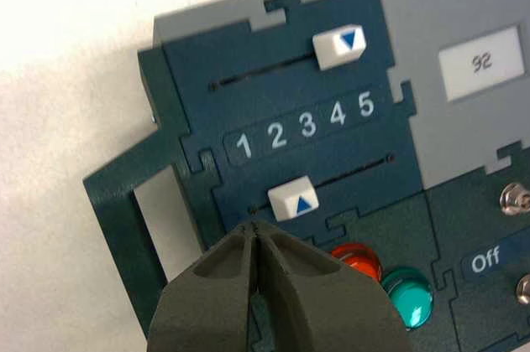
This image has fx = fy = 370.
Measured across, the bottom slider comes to 19 millimeters.
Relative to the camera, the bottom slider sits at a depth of 152 millimeters.
